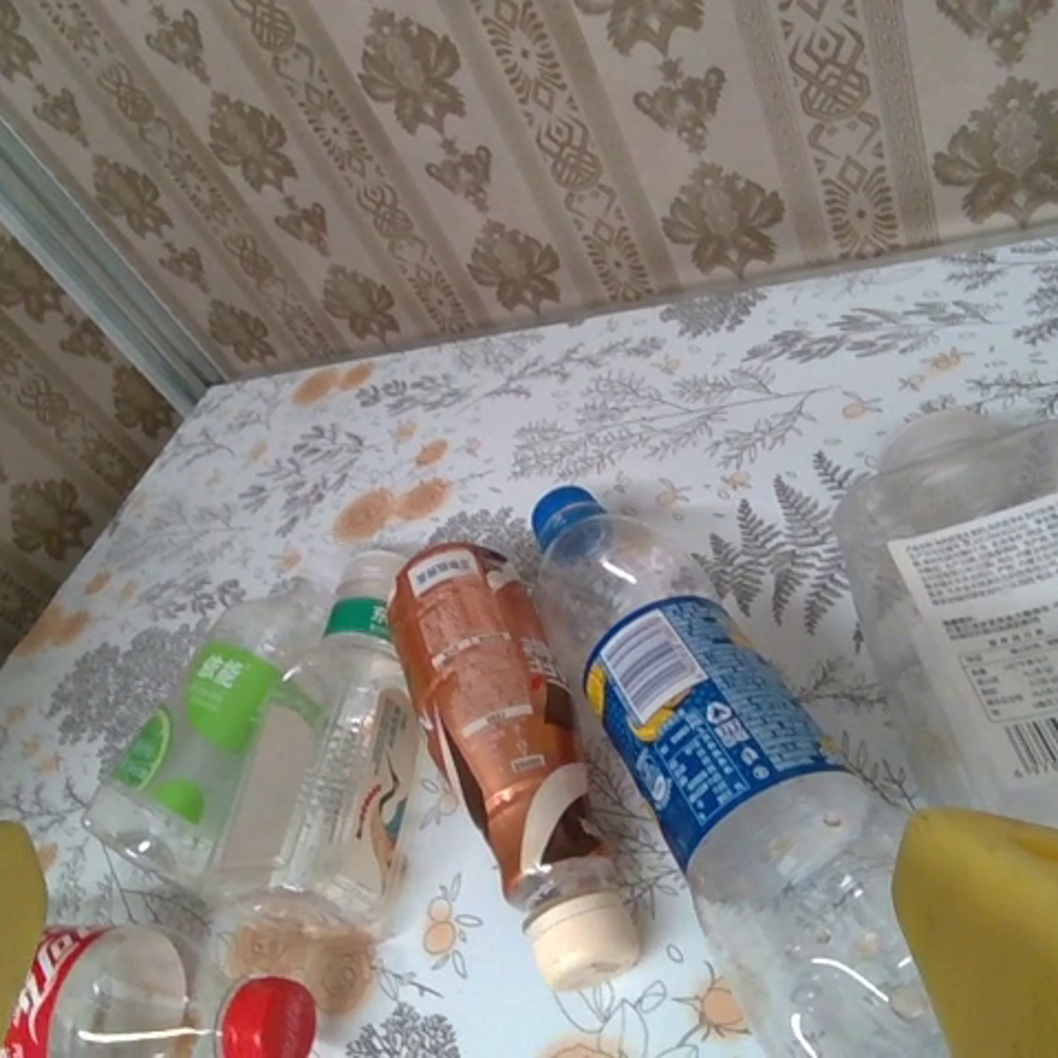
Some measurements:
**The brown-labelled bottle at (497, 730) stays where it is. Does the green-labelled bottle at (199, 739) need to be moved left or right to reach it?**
Right.

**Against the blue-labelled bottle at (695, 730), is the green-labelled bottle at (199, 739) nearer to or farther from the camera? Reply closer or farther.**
Farther.

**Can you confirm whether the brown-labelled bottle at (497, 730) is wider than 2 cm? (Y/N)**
Y.

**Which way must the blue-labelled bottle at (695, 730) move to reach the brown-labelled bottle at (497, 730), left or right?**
Left.

